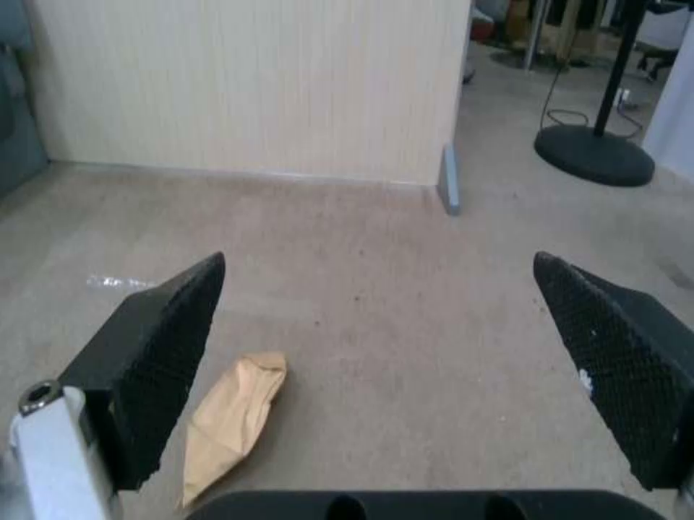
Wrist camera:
- Pixel (576, 214): less than 0.51 m from camera?
[1] Yes
[2] No
- 2
- Please tell me the depth of pixel (66, 165) as seen from the camera.
[1] 0.588 m
[2] 1.086 m
[3] 3.708 m
[4] 2.007 m
- 2
- What is the true 3D distance from pixel (259, 89) to pixel (613, 123)?
[1] 8.236 m
[2] 1.760 m
[3] 3.808 m
- 2
- Pixel (517, 79) is less than 1 m from camera, true?
[1] Yes
[2] No
- 2
- Which is more close to camera, pixel (613, 123) or pixel (259, 89)?
[1] pixel (259, 89)
[2] pixel (613, 123)
- 1
- Camera distance of pixel (99, 235)?
[1] 2.252 m
[2] 0.844 m
[3] 3.680 m
[4] 1.379 m
- 2
